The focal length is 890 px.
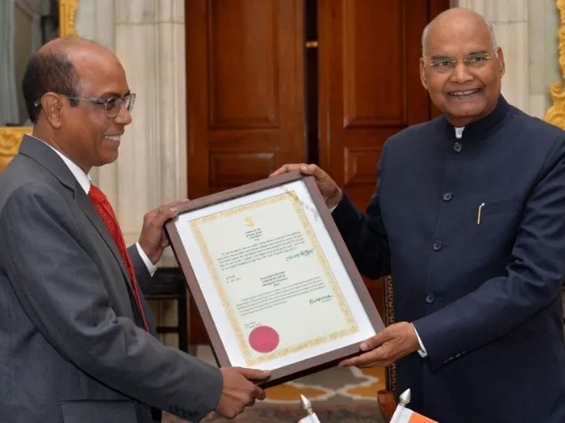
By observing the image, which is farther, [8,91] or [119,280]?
[8,91]

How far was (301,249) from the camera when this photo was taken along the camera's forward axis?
236 centimetres

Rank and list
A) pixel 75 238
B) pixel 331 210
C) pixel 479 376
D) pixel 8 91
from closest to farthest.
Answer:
pixel 75 238
pixel 479 376
pixel 331 210
pixel 8 91

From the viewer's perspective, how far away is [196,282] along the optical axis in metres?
2.28

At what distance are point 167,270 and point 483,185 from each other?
3.67 meters

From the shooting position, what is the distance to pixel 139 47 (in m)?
5.64

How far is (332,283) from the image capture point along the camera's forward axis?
7.63 feet

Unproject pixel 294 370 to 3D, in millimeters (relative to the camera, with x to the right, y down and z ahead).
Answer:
(30, 398, 2212)

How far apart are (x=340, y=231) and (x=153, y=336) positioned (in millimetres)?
738

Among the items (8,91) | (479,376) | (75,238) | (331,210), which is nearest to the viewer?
(75,238)

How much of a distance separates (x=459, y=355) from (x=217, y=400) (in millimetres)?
611

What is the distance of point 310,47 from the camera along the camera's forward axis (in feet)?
20.8

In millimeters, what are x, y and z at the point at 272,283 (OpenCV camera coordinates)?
(-26, 188, 2310)

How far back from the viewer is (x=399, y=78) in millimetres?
6317

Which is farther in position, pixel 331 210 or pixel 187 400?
pixel 331 210

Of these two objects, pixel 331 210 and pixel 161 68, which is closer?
pixel 331 210

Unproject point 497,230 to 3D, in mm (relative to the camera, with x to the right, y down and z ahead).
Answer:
(530, 47, 2193)

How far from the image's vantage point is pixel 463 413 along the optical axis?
2229 mm

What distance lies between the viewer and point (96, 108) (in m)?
2.02

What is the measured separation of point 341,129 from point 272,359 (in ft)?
13.9

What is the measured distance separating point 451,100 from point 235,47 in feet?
13.6

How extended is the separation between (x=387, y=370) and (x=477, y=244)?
2.20m

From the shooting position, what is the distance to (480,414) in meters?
2.21
